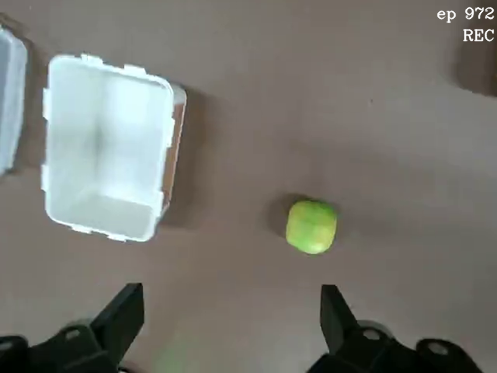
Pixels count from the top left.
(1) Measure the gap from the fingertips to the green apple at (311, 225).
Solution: 0.30 m
